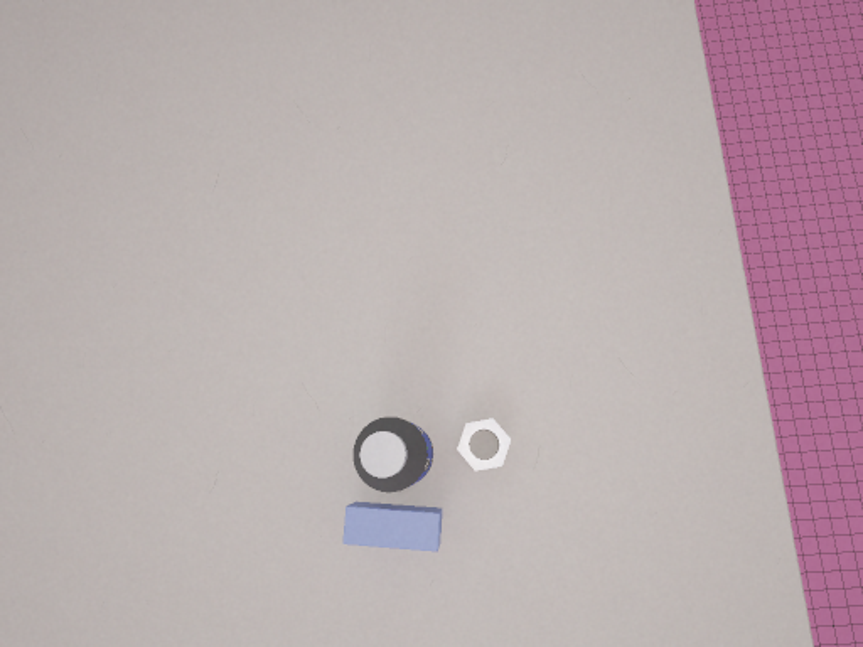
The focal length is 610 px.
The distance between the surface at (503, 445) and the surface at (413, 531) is 3.8 inches.
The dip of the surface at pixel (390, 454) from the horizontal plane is 0 deg.
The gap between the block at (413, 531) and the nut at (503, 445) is 1.6 inches.
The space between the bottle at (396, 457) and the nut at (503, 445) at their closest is 0.8 inches.
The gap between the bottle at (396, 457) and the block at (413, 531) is 0.6 inches.
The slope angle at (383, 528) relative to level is 0 deg.
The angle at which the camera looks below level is 78 deg.
